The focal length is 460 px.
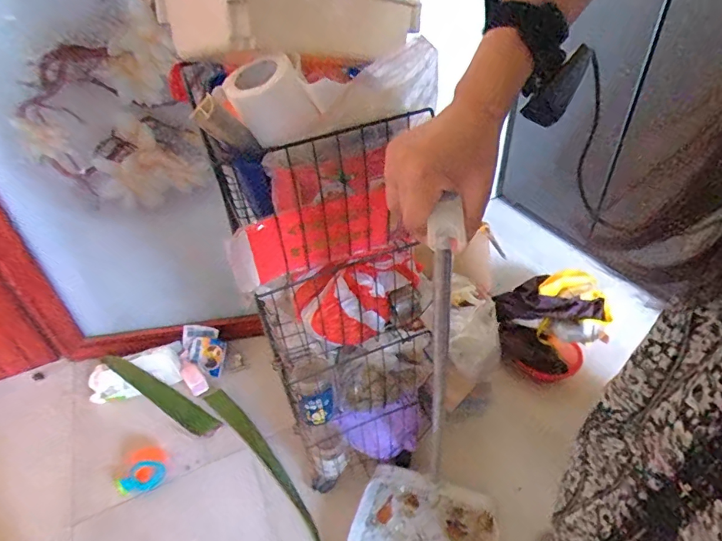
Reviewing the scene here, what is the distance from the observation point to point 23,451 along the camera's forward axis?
1.142 meters

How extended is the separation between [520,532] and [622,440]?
0.592 m

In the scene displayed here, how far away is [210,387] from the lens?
123.8 cm

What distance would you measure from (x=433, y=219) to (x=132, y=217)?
1.159m

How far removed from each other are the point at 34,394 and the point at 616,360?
156.7 cm

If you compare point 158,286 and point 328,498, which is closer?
point 328,498

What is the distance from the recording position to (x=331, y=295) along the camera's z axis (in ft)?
2.180

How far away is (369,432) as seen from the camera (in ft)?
2.899

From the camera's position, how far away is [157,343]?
54.22 inches

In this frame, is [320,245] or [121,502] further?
[121,502]

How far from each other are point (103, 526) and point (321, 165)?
3.197ft

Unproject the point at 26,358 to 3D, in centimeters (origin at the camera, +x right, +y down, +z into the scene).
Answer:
(-120.4, 31.6, 164.4)

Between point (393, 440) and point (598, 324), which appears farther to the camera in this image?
point (598, 324)

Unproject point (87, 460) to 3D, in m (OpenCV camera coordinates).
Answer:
(-0.664, 0.460, 1.108)

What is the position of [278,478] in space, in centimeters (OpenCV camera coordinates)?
(-18.9, 48.1, 105.4)

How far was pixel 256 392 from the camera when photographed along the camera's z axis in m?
1.225

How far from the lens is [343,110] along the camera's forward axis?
49.8cm

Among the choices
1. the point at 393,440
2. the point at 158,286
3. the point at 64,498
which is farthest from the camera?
the point at 158,286

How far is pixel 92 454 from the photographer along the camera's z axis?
3.657ft

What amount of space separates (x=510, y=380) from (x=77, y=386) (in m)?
1.203

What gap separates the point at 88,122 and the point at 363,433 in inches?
36.13

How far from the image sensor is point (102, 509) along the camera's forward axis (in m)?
1.029

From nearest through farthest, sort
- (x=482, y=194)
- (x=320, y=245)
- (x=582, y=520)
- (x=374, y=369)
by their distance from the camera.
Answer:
(x=482, y=194)
(x=320, y=245)
(x=582, y=520)
(x=374, y=369)
